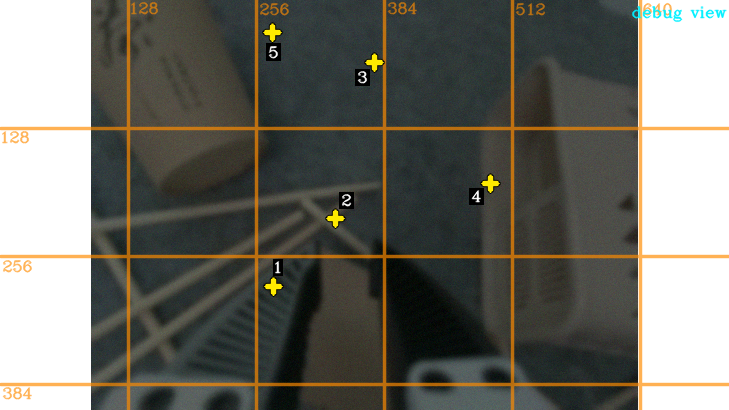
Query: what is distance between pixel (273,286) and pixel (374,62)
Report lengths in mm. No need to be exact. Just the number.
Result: 171
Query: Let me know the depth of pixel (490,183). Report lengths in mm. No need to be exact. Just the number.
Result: 223
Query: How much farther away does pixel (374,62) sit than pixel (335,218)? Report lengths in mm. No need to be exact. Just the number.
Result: 35
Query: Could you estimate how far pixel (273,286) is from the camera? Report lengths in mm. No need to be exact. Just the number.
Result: 106
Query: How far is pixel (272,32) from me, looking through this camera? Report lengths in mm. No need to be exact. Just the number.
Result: 223
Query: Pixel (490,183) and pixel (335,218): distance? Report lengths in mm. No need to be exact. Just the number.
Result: 93
